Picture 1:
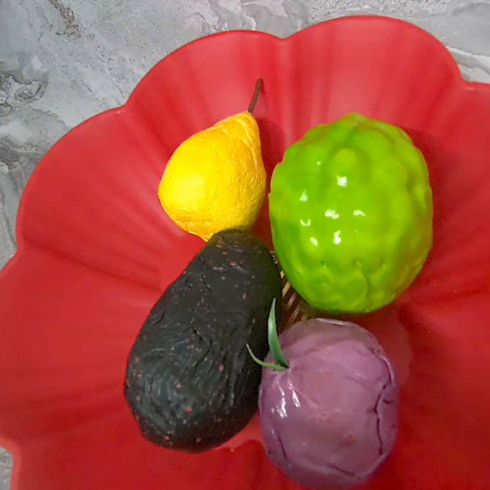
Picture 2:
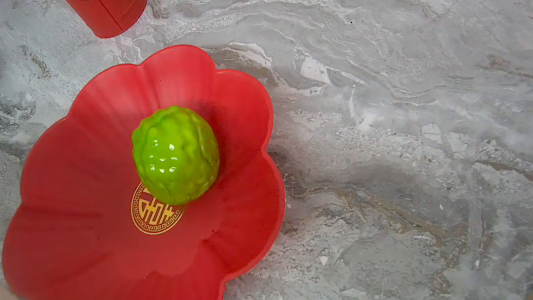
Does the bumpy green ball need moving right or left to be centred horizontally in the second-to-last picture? Left
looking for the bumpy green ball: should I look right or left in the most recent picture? Left
